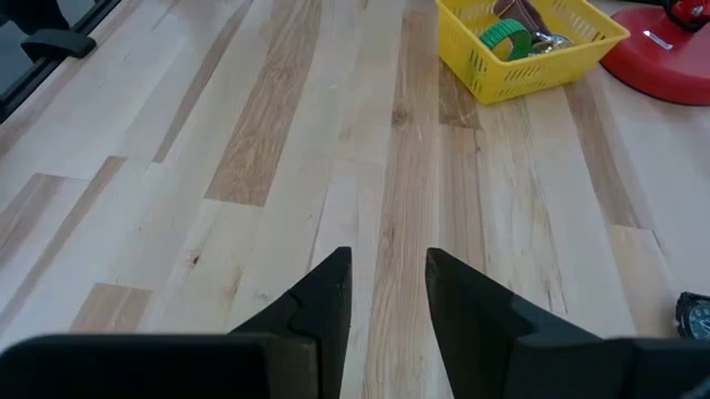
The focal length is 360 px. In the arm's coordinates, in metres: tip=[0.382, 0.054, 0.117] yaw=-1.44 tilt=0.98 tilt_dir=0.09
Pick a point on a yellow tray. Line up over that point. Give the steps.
Yellow tray: pixel (496, 79)
Where the gripper would land: (357, 358)
Error right in the image ≈ 0.116 m
Error up in the image ≈ 0.219 m
Image right, in the arm's axes = (cos(yaw), sin(yaw)) = (cos(-1.44), sin(-1.44)) = (0.130, -0.991)
Image up, in the arm's axes = (-sin(yaw), cos(yaw)) = (0.991, 0.130)
Move = error right × image right + error up × image up = 0.116 × (0.130, -0.991) + 0.219 × (0.991, 0.130) = (0.232, -0.086) m
Goal = tip + move = (0.382, 0.054) + (0.232, -0.086) = (0.614, -0.032) m
Distance to move = √(0.232² + (-0.086)²) = 0.247 m
Lined up before moving (within 0.02 m)? 0.247 ≥ 0.02, so no
